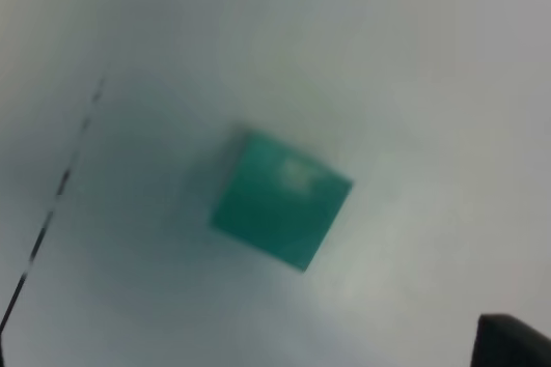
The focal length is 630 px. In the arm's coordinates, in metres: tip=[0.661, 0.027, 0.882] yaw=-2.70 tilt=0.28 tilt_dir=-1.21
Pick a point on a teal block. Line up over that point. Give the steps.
Teal block: at (282, 199)
Going straight down, the gripper lands at: (224, 219)
Error right in the image: about 0.022 m
Error up in the image: about 0.009 m
Image right, in the arm's axes = (cos(yaw), sin(yaw)) = (cos(-2.70), sin(-2.70)) = (-0.904, -0.427)
Image up, in the arm's axes = (-sin(yaw), cos(yaw)) = (0.427, -0.904)
Move = error right * image right + error up * image up = 0.022 * (-0.904, -0.427) + 0.009 * (0.427, -0.904) = (-0.016, -0.018) m
New position = tip + move = (0.661, 0.027) + (-0.016, -0.018) = (0.645, 0.009) m
Length of the move = sqrt((-0.016)^2 + (-0.018)^2) = 0.024 m
Lined up to begin with (within 0.02 m)? 0.024 >= 0.02, so no
